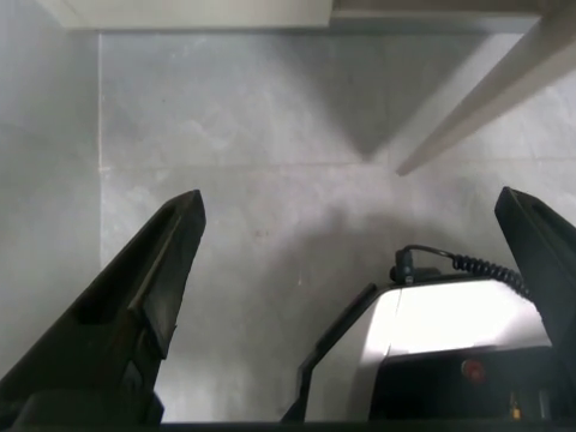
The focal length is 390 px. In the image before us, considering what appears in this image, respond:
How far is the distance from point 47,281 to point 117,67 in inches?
15.96

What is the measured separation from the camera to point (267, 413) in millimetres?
735

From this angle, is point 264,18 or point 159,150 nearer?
point 264,18

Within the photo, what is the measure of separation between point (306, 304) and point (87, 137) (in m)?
0.49

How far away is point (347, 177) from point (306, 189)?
0.270 ft

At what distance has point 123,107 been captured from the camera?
0.76m

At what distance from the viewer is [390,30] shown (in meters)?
0.75

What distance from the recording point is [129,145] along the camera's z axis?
2.501 ft

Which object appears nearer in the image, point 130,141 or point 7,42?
point 7,42

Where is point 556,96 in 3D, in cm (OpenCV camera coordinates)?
(54.8, -24.5, 75.3)

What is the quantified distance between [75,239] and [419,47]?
0.71 meters

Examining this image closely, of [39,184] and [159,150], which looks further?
[159,150]

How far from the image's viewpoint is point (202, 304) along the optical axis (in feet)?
2.45

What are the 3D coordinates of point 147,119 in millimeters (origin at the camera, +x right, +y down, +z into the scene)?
(-261, -180, 761)

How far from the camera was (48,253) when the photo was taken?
1.990ft

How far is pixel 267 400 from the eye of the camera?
2.418 ft

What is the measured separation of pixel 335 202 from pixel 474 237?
0.946ft

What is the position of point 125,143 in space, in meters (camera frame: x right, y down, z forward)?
(-0.301, -0.135, 0.763)

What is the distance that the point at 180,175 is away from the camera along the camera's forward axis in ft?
2.49

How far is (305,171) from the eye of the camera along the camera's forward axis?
0.75 metres

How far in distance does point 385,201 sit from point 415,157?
0.10 meters
